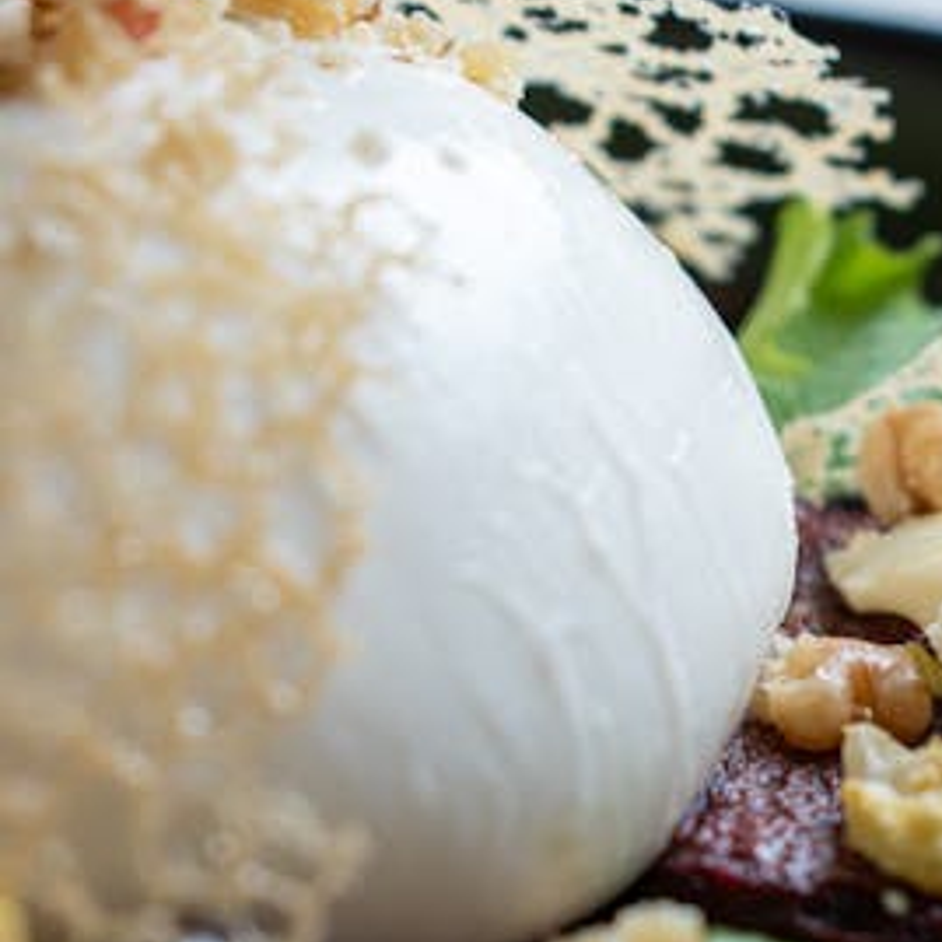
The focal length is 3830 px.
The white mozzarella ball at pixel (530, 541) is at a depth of 27.7cm.
